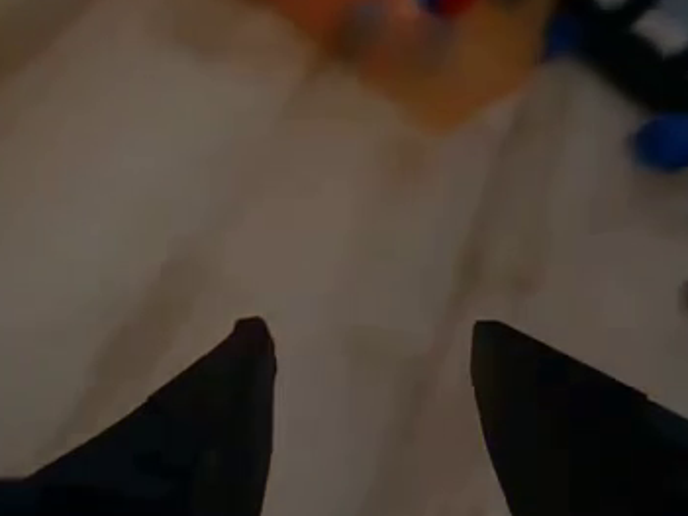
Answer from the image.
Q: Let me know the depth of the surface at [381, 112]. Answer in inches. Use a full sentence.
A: The distance between the lens and the surface at [381, 112] is 15.8 in.
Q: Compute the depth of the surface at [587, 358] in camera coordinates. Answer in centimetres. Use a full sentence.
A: The surface at [587, 358] is at a depth of 38.9 cm.
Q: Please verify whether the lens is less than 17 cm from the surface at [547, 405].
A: yes
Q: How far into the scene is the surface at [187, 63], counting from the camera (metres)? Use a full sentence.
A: The estimated depth of the surface at [187, 63] from the camera is 0.343 m.
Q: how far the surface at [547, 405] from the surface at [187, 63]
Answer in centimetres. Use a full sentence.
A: The surface at [547, 405] and the surface at [187, 63] sit about 31.2 cm from each other.
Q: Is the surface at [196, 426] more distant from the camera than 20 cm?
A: no
